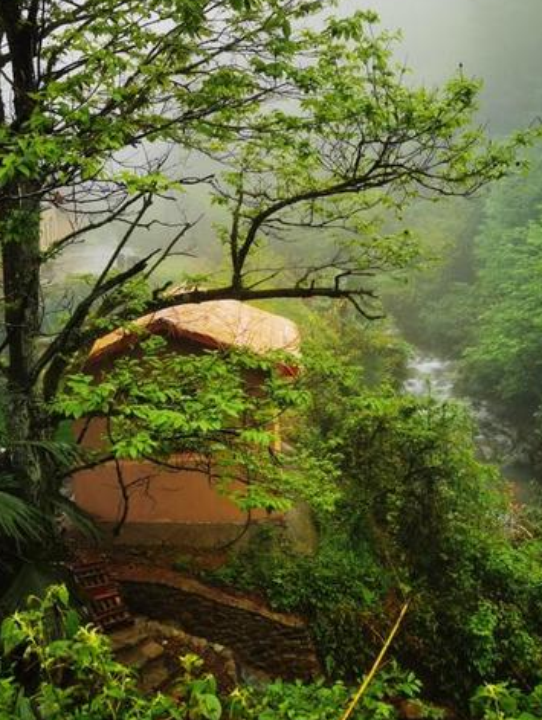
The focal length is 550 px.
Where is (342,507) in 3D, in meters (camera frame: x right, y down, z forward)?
(1.29, 2.61, 9.85)

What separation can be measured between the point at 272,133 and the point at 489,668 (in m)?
7.63

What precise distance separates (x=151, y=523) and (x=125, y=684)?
9053mm

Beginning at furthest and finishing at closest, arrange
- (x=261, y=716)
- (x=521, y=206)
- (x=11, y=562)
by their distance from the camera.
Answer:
(x=521, y=206)
(x=11, y=562)
(x=261, y=716)

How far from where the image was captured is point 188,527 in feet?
33.2

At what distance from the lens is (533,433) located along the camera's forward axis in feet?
61.3

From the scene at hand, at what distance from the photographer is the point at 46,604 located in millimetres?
1712

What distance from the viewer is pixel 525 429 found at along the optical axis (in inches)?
759

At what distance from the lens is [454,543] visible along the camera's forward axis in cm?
911

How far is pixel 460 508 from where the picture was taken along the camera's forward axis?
9521 mm

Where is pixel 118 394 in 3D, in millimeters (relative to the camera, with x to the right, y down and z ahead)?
(-1603, 354, 5935)

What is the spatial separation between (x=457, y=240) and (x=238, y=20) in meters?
28.8

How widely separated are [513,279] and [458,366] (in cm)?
469

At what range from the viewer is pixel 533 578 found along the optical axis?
8486 mm

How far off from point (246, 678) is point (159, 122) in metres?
7.07

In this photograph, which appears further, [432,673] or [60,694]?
[432,673]

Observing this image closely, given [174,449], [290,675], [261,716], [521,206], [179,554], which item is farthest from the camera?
[521,206]

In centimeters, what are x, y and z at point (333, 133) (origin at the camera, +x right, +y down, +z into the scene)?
(69, -247, 588)

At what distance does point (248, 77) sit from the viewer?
5203mm

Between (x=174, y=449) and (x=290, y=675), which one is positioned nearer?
(x=174, y=449)

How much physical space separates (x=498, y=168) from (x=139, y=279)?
4518 millimetres

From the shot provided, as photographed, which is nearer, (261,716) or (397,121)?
(261,716)

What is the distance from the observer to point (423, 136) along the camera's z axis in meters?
5.72
